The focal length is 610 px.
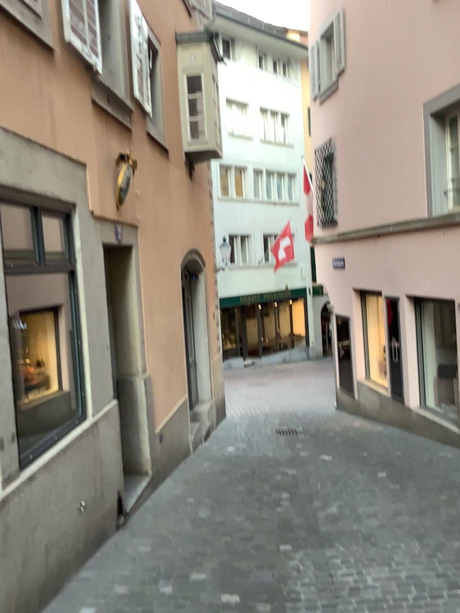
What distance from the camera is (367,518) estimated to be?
496 cm

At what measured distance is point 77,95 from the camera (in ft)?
15.5

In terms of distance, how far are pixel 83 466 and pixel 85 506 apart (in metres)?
0.30

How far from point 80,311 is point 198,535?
1.97 meters

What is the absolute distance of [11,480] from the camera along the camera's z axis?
11.0ft

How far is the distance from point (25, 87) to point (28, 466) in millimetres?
2330

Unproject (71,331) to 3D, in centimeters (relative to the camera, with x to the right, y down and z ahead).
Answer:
(-120, 19, 462)

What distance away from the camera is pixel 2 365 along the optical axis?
11.0 ft

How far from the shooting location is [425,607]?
3473 mm

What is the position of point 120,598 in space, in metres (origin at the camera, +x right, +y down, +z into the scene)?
(-0.67, 1.78, 3.76)

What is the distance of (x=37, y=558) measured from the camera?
361cm

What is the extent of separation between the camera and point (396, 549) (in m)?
4.30

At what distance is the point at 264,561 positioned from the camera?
13.9 feet

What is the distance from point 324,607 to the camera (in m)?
3.54

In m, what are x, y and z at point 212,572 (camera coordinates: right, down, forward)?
(-0.12, 1.77, 4.09)
